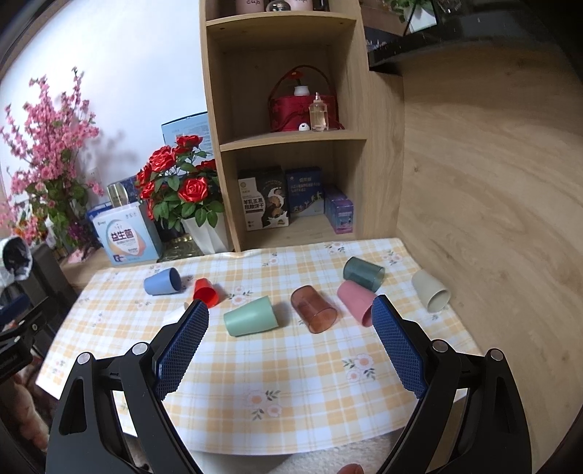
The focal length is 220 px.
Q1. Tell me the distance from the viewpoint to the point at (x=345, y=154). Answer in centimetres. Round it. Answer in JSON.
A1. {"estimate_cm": 77}

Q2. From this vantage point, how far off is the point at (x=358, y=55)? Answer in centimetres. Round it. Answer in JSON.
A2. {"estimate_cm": 45}

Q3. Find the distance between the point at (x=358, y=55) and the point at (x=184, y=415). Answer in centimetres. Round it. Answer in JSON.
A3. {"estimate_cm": 94}

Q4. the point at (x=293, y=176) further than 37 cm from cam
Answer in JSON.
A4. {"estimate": true}

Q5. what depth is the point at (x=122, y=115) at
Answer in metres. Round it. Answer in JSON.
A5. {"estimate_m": 0.72}

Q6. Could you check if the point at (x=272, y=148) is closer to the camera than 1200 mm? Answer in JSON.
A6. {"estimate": true}

